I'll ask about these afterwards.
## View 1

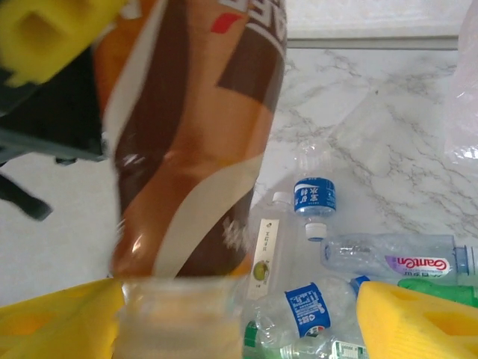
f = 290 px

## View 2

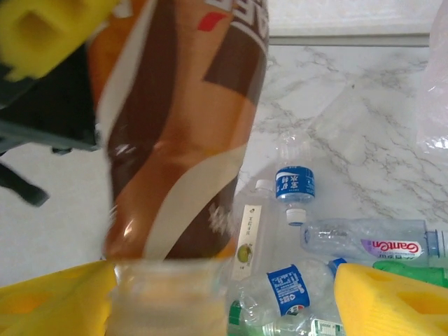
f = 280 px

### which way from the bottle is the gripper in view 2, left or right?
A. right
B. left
B

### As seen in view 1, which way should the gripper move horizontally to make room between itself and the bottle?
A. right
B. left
B

